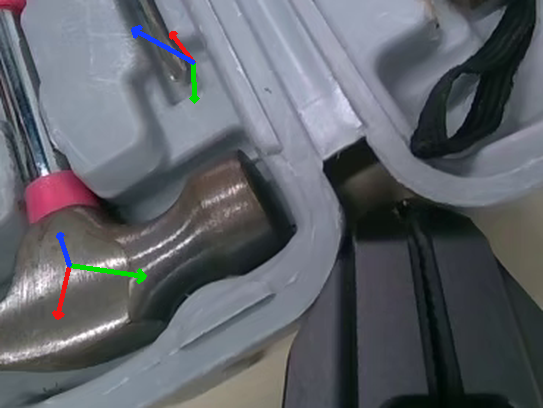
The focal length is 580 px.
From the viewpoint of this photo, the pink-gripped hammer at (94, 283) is 10.0 centimetres away.
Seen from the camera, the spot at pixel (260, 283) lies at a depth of 8.7 centimetres.
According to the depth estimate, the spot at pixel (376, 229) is 8.4 centimetres from the camera.
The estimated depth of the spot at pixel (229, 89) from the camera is 9.8 centimetres.
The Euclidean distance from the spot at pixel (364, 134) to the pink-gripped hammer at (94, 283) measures 5.1 centimetres.
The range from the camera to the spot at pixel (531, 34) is 9.2 centimetres.
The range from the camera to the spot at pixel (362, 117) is 8.9 centimetres.
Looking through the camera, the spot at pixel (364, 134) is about 8.7 centimetres away.
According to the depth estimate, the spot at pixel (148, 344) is 9.7 centimetres from the camera.
